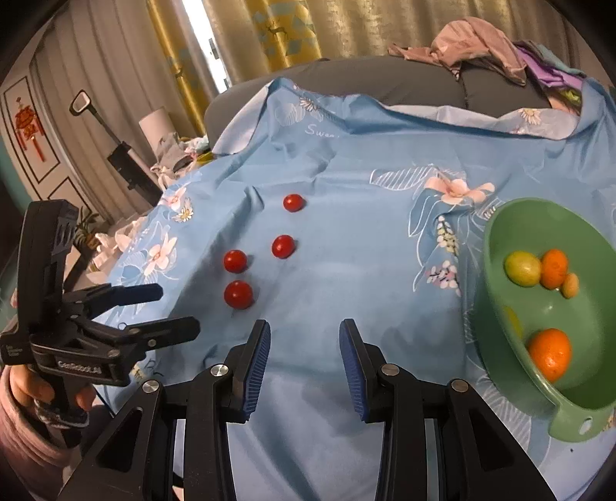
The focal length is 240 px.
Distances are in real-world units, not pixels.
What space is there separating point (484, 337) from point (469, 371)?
1.35 inches

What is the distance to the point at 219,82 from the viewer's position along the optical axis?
2.705ft

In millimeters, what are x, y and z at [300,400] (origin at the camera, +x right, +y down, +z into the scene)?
(-5, 99, 152)

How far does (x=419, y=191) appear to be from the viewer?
0.898ft

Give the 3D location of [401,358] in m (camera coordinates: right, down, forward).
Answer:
(0.074, 0.073, 0.164)

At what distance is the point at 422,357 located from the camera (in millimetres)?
152

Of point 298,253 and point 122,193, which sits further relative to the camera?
point 122,193

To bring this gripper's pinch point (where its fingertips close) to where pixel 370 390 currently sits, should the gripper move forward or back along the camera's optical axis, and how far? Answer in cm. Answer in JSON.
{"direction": "back", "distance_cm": 5.9}

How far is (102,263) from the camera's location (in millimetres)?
653

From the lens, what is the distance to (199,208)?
41.1 cm

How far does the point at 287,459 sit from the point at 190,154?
839 mm

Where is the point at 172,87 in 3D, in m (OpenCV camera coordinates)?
(-0.715, -0.943, 0.844)

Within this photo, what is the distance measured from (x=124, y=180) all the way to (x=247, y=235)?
181.7cm

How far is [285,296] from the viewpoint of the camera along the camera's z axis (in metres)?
0.246

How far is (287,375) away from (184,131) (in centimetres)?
139.3

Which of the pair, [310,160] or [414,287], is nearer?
[414,287]

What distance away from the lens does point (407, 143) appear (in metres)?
0.412

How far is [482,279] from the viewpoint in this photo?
13.1 cm

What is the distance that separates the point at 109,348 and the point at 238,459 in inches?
5.07

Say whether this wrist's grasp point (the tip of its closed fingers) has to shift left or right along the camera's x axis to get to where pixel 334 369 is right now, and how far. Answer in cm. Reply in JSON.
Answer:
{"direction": "right", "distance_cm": 2.1}

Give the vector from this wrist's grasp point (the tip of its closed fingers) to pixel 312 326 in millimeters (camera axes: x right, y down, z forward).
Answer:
(5, 21, 84)

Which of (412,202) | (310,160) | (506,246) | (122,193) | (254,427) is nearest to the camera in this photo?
(254,427)

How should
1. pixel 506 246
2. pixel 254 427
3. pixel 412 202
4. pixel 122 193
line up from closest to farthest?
pixel 254 427 → pixel 506 246 → pixel 412 202 → pixel 122 193

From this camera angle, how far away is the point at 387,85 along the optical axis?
0.425 metres

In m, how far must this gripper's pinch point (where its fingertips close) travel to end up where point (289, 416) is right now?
0.078

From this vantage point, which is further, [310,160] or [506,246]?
[310,160]

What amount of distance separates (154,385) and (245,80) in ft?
3.769
